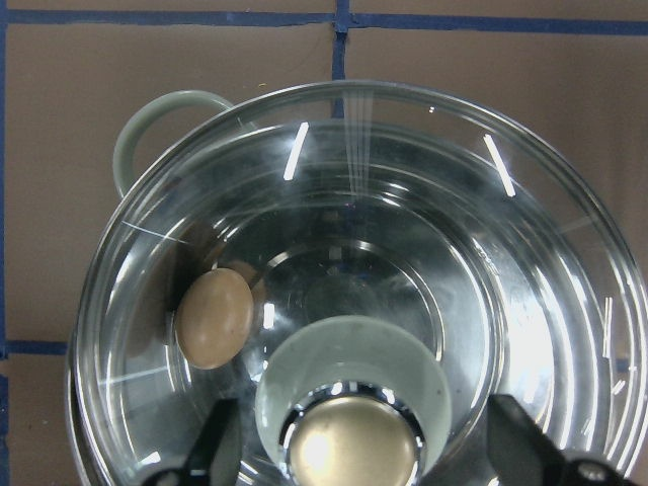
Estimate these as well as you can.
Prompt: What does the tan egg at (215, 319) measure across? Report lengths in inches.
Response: It's about 1.8 in across.

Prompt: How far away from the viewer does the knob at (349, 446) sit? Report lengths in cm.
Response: The depth is 15.1 cm.

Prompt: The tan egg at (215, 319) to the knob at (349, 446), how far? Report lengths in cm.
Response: Roughly 12.8 cm in a straight line.

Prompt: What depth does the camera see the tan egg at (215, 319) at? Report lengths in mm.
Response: 257 mm from the camera.

